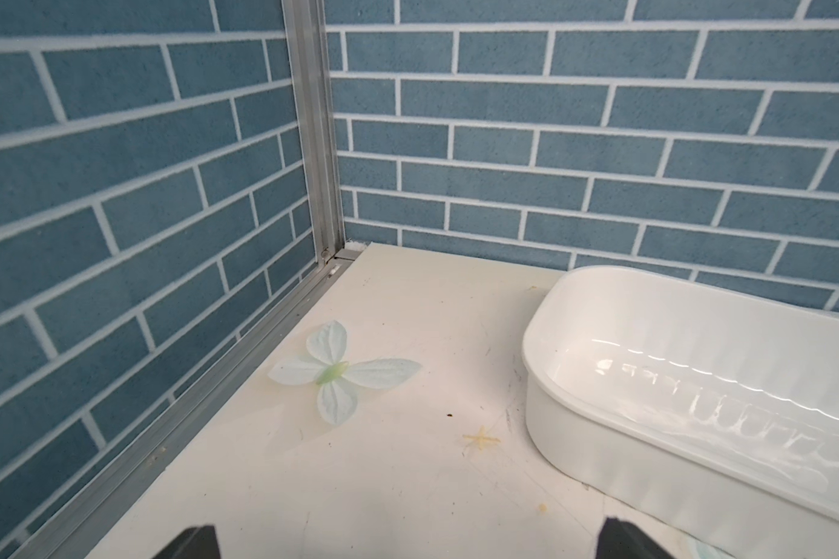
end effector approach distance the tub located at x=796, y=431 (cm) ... 15
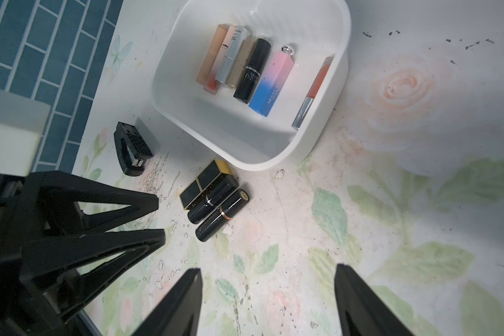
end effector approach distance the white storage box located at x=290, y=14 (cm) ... 21
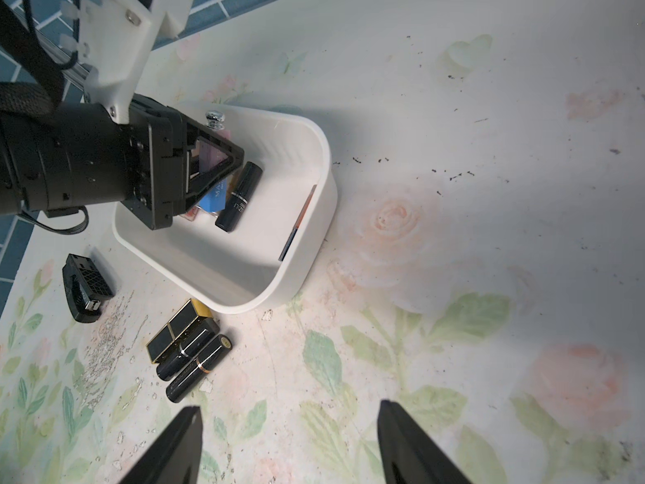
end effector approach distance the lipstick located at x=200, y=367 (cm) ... 13
